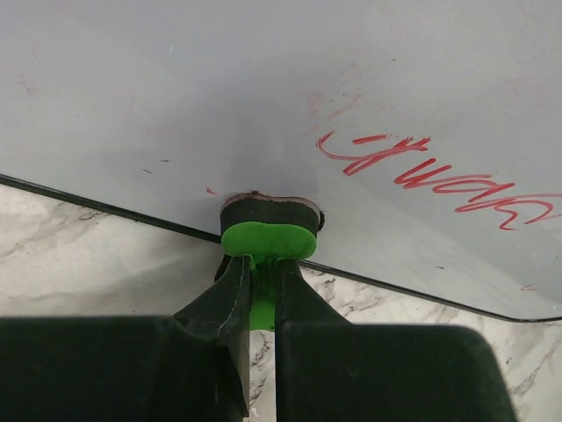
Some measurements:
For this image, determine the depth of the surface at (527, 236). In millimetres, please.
141 millimetres.

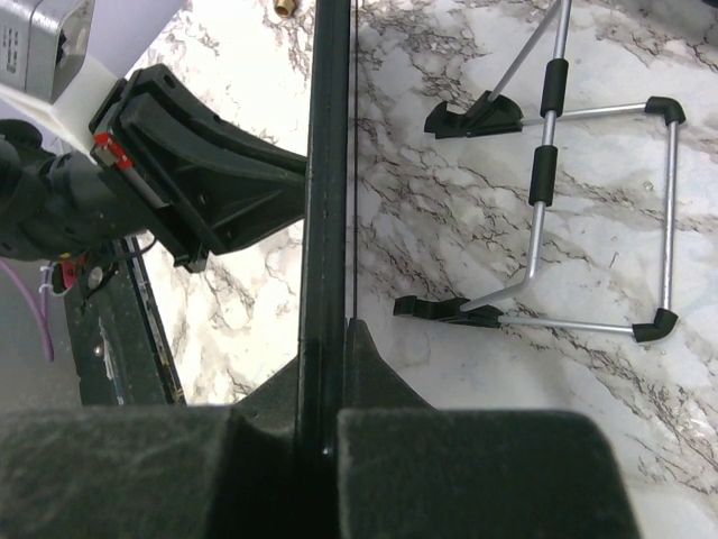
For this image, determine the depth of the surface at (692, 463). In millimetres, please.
229 millimetres.

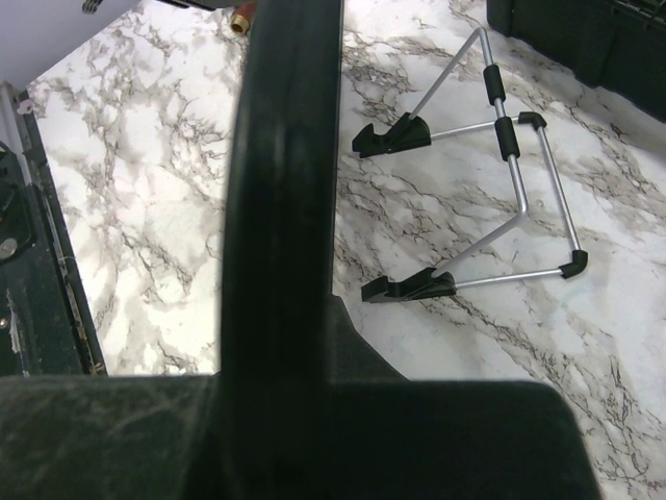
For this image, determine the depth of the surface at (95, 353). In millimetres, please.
414 millimetres.

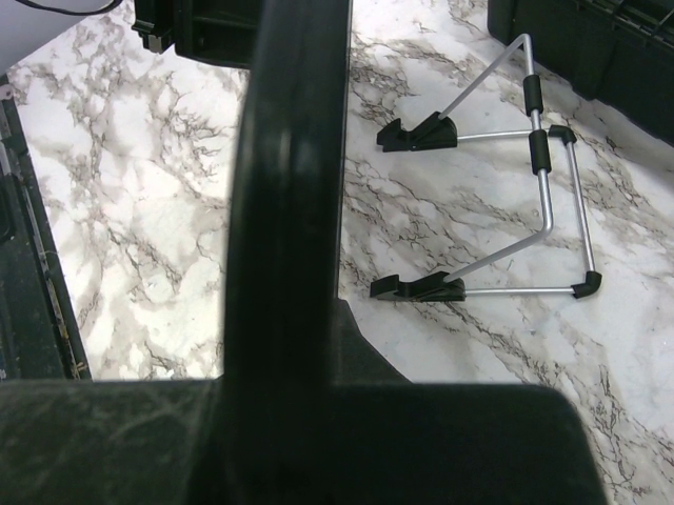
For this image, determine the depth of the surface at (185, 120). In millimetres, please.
498 millimetres.

